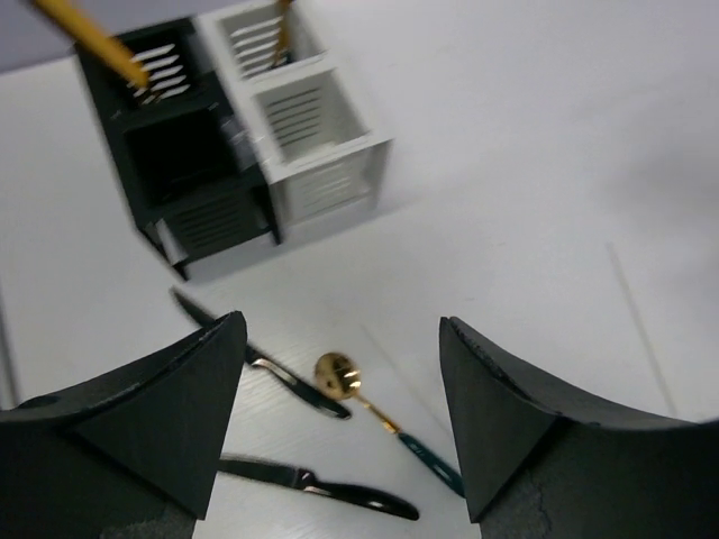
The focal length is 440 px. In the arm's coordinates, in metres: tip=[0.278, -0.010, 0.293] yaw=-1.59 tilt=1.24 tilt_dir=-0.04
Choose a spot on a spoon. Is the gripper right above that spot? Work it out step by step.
Spoon: at (338, 381)
Going straight down, the gripper lands at: (334, 394)
Offset right in the picture ≈ 0.004 m
Offset up in the picture ≈ 0.011 m
Picture right, in the arm's axes = (cos(yaw), sin(yaw)) = (cos(-1.59), sin(-1.59)) = (-0.019, -1.000)
Picture up, in the arm's axes = (-sin(yaw), cos(yaw)) = (1.000, -0.019)
Move = offset right × picture right + offset up × picture up = 0.004 × (-0.019, -1.000) + 0.011 × (1.000, -0.019) = (0.011, -0.004) m
Goal = tip + move = (0.278, -0.010) + (0.011, -0.004) = (0.289, -0.014) m
Distance to move = √(0.011² + (-0.004)²) = 0.012 m
Lined up (within 0.02 m)? 0.012 < 0.02, so yes
